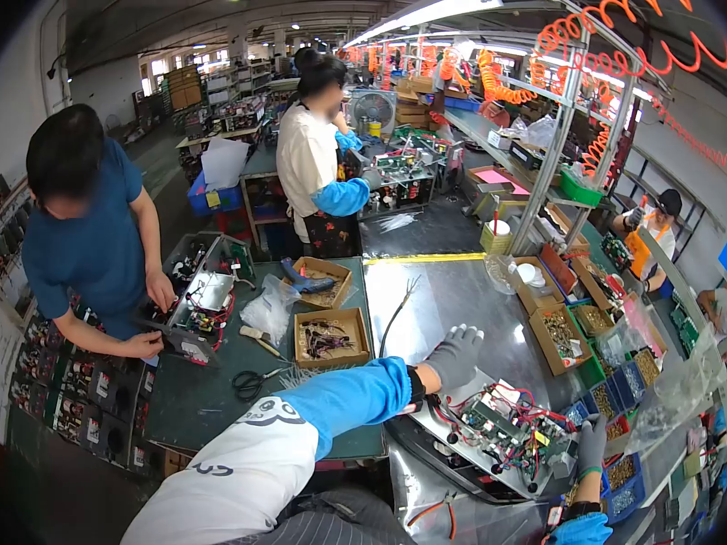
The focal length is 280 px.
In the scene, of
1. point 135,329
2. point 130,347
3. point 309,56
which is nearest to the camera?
point 130,347

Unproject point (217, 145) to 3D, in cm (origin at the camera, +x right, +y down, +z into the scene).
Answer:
(-117.9, -102.1, 185.0)

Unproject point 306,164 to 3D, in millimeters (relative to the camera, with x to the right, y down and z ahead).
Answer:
(-198, -370, 898)

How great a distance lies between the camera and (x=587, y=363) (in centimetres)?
73.0

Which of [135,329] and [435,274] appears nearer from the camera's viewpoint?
[135,329]

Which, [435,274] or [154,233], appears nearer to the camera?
[154,233]

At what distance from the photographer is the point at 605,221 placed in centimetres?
201.6

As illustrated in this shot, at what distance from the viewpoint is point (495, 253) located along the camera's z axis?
1.12m

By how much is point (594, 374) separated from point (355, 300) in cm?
94.8

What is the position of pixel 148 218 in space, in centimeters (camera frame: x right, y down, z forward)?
(-64.5, -16.2, 64.3)

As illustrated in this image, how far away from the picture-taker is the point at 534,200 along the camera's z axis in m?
0.88

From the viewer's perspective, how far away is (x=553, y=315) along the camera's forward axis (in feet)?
2.88

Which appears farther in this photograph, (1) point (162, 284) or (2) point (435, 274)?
(2) point (435, 274)

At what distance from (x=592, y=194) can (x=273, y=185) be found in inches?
76.64

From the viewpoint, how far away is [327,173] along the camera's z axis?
3.095 ft

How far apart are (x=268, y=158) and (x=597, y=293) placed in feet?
7.28

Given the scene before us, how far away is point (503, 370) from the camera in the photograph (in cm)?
78.1

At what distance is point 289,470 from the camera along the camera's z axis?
21.4cm

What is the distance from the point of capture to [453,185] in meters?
1.49

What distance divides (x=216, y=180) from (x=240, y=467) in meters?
2.09

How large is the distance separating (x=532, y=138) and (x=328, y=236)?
120.3cm

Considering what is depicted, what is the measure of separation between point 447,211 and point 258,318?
3.482 ft

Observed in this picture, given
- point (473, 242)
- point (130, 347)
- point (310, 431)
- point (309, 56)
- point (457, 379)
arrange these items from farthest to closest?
point (473, 242)
point (309, 56)
point (130, 347)
point (457, 379)
point (310, 431)
